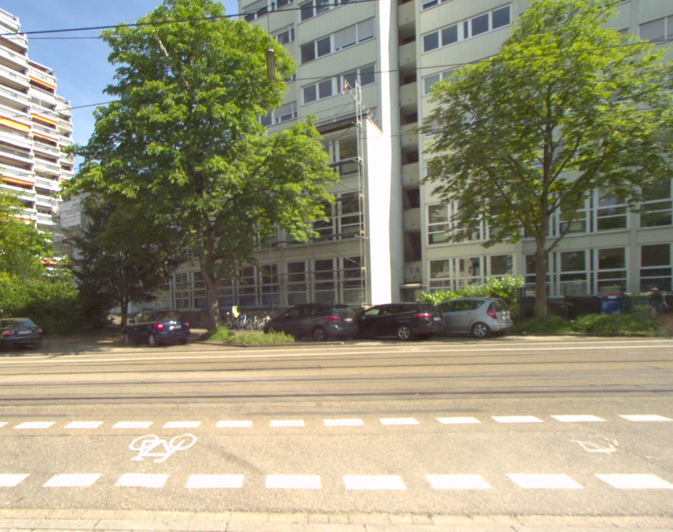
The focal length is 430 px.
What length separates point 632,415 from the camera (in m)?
6.67

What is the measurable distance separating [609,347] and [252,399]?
13.0m

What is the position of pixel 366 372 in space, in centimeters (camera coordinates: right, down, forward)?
(62, 251, 1035)

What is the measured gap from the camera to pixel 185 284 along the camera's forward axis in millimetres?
29276

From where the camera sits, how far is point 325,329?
16.6m

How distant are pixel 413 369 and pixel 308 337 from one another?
690 centimetres

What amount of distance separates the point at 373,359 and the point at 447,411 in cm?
610

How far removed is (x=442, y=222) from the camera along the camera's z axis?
115 feet

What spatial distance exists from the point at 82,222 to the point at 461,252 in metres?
27.7

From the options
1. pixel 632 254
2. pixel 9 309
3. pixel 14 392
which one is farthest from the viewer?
pixel 632 254

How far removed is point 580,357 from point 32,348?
2107 centimetres

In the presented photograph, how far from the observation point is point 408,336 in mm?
17157

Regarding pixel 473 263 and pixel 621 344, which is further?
pixel 473 263

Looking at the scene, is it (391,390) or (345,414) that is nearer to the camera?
(345,414)

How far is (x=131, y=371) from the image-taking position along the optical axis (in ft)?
34.2

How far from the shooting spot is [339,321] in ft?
55.2

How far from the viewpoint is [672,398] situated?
25.6 feet

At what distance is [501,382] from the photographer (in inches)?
356

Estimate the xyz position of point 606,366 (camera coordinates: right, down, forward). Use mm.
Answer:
(5887, 2364, 11104)

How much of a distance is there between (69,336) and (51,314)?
5.22ft

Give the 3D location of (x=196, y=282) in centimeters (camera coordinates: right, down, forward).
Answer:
(-989, 110, 2886)

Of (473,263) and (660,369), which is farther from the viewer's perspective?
(473,263)

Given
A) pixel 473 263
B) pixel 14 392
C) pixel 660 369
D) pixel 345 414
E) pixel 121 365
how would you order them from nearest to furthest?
pixel 345 414 → pixel 14 392 → pixel 660 369 → pixel 121 365 → pixel 473 263
